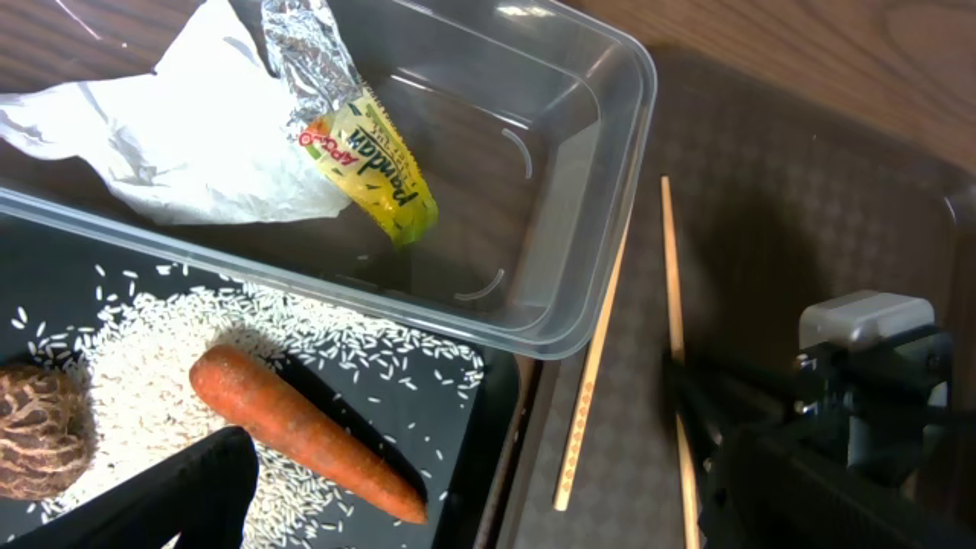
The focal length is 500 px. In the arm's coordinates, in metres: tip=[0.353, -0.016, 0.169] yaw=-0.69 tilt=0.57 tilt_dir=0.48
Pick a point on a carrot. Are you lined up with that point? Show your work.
Carrot: pixel (255, 401)
Spot straight below the gripper: (410, 358)
Error right in the image ~ -0.071 m
Error up in the image ~ -0.017 m
Image right, in the arm's axes = (cos(yaw), sin(yaw)) = (cos(-0.69), sin(-0.69)) = (0.771, -0.637)
Image up, in the arm's axes = (-sin(yaw), cos(yaw)) = (0.637, 0.771)
Move = error right * image right + error up * image up = -0.071 * (0.771, -0.637) + (-0.017) * (0.637, 0.771) = (-0.066, 0.032) m
New position = tip + move = (0.353, -0.016) + (-0.066, 0.032) = (0.287, 0.016) m
Distance to move = sqrt((-0.066)**2 + 0.032**2) = 0.073 m
Lined up (within 0.02 m)? 0.073 >= 0.02, so no
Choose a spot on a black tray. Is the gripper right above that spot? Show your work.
Black tray: pixel (49, 258)
Spot straight below the gripper: (410, 358)
Error right in the image ~ -0.168 m
Error up in the image ~ 0.048 m
Image right, in the arm's axes = (cos(yaw), sin(yaw)) = (cos(-0.69), sin(-0.69)) = (0.771, -0.637)
Image up, in the arm's axes = (-sin(yaw), cos(yaw)) = (0.637, 0.771)
Move = error right * image right + error up * image up = -0.168 * (0.771, -0.637) + 0.048 * (0.637, 0.771) = (-0.099, 0.144) m
New position = tip + move = (0.353, -0.016) + (-0.099, 0.144) = (0.254, 0.128) m
Distance to move = sqrt((-0.099)**2 + 0.144**2) = 0.175 m
Lined up (within 0.02 m)? 0.175 >= 0.02, so no
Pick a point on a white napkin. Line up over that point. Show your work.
White napkin: pixel (174, 130)
Spot straight below the gripper: (410, 358)
Error right in the image ~ -0.113 m
Error up in the image ~ 0.109 m
Image right, in the arm's axes = (cos(yaw), sin(yaw)) = (cos(-0.69), sin(-0.69)) = (0.771, -0.637)
Image up, in the arm's axes = (-sin(yaw), cos(yaw)) = (0.637, 0.771)
Move = error right * image right + error up * image up = -0.113 * (0.771, -0.637) + 0.109 * (0.637, 0.771) = (-0.018, 0.156) m
New position = tip + move = (0.353, -0.016) + (-0.018, 0.156) = (0.335, 0.140) m
Distance to move = sqrt((-0.018)**2 + 0.156**2) = 0.157 m
Lined up before the move (within 0.02 m)? 0.157 >= 0.02, so no
